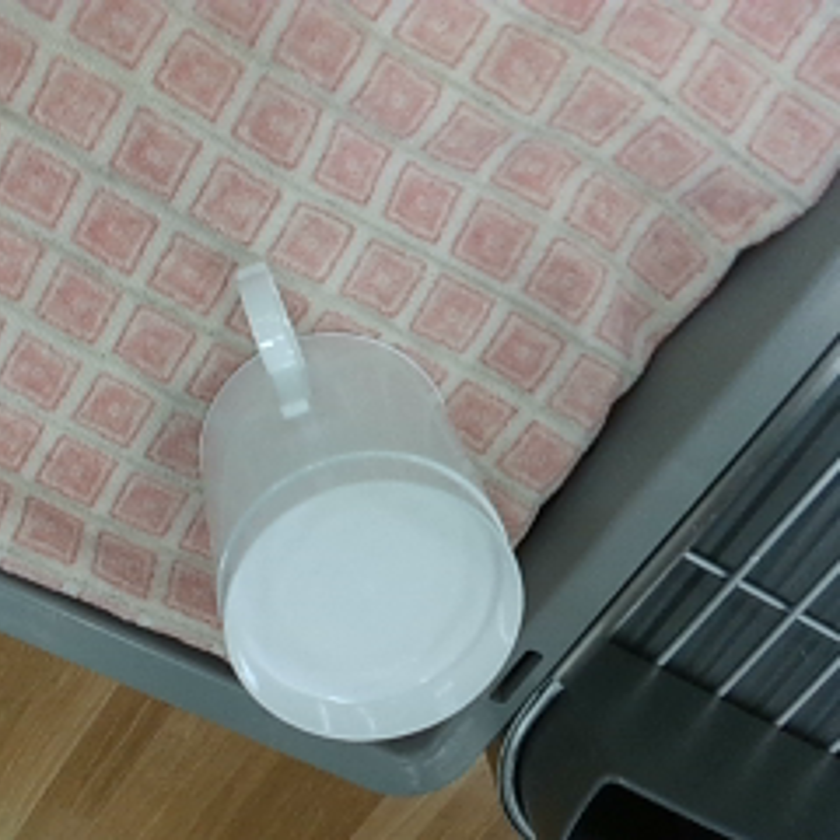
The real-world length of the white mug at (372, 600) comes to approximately 10.4 centimetres.
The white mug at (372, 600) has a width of 6.3 centimetres.
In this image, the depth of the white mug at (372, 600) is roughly 23.6 centimetres.
